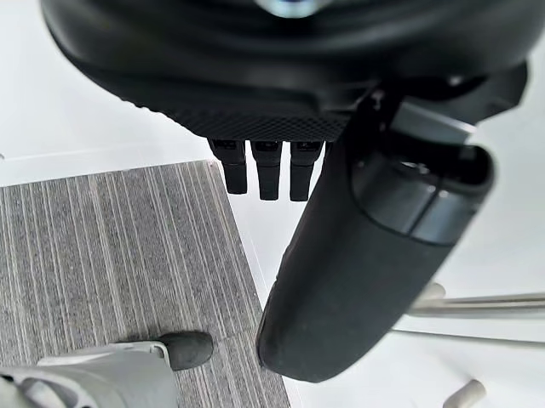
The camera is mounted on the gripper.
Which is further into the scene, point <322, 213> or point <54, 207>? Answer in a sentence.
Of point <322, 213> and point <54, 207>, the camera is farther from point <54, 207>.
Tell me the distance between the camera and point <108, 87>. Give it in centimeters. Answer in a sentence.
The distance between the camera and point <108, 87> comes out to 5.3 cm.
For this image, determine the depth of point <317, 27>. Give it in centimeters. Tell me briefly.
The distance from the camera to point <317, 27> is 3.9 cm.
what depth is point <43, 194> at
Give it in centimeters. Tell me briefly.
The depth of point <43, 194> is 54.1 cm.
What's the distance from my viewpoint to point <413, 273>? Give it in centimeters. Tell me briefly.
Measured from the camera, point <413, 273> is 5.3 cm away.
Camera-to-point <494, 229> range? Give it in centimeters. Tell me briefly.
Point <494, 229> lies at roughly 12.7 cm from the camera.
